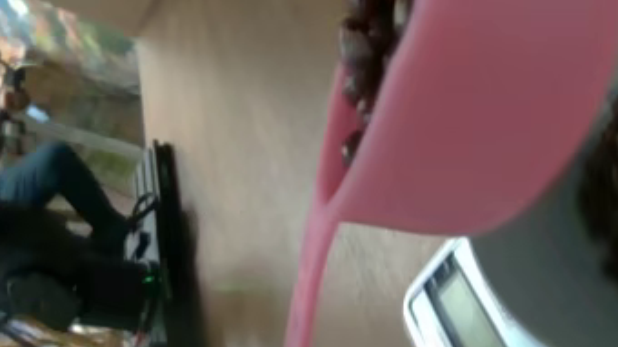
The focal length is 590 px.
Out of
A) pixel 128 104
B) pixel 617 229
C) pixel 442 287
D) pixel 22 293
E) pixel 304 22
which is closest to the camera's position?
pixel 617 229

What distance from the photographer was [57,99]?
7.781 ft

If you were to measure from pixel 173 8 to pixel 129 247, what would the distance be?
37.0cm

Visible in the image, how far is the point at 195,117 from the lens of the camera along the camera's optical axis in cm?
62.3

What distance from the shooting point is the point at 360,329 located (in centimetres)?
32.4

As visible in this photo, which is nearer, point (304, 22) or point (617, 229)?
point (617, 229)

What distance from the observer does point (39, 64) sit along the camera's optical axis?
2404 mm

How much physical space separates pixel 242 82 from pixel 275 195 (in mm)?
147

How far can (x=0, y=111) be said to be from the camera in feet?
7.220

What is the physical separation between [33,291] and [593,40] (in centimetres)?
43.9

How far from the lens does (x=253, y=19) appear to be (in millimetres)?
562

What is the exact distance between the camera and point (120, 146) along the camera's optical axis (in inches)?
97.17

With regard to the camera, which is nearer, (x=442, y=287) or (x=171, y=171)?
(x=442, y=287)

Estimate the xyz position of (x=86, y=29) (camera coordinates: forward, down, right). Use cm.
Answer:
(256.0, -62.6, -97.3)

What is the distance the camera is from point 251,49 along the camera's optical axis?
0.547 m

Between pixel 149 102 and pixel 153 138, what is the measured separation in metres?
0.070

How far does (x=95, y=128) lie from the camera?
242.9 centimetres

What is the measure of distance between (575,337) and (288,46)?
0.383 m

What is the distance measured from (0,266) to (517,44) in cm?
43.4

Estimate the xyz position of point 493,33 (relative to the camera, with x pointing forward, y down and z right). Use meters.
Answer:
(0.087, -0.020, 0.027)

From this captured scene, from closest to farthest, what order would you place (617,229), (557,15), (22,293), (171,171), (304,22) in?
(557,15) < (617,229) < (22,293) < (304,22) < (171,171)

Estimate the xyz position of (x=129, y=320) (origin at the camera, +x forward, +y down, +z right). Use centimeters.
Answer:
(48.7, 12.3, -15.0)

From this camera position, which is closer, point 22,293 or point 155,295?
point 22,293
